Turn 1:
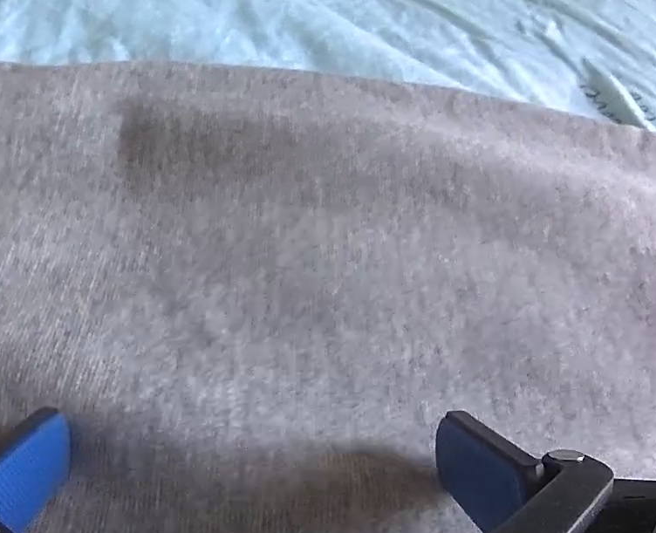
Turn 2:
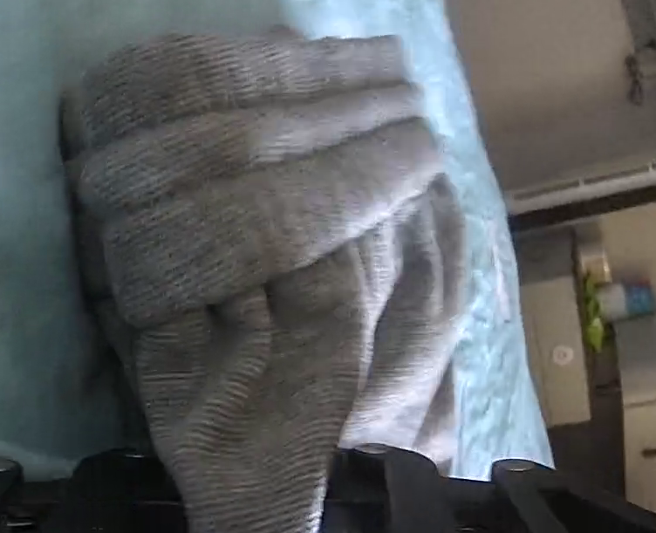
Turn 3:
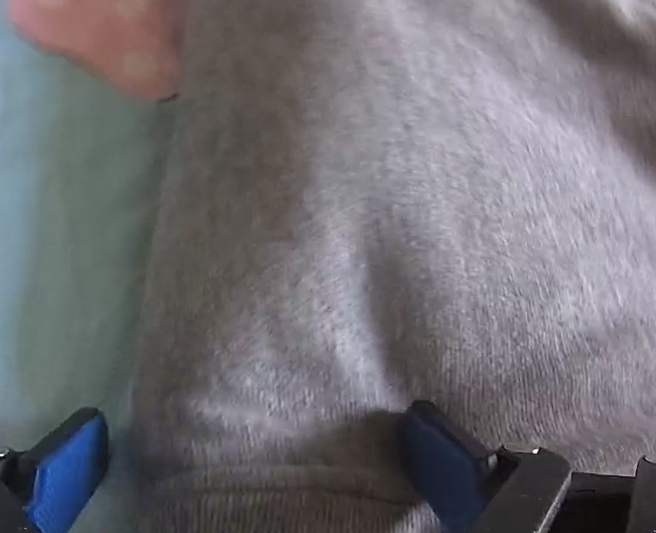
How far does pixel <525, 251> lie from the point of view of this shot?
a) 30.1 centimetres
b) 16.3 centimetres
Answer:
b
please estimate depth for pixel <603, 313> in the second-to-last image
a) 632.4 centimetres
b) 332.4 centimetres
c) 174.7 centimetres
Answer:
c
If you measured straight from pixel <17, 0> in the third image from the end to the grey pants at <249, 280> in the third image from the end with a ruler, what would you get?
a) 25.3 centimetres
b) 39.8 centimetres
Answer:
a
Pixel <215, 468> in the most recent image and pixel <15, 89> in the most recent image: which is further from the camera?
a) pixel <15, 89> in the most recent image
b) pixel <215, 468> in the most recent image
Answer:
a
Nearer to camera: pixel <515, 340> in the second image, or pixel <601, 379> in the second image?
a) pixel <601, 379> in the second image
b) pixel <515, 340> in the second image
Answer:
b
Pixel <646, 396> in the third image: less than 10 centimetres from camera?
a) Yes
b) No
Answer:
b
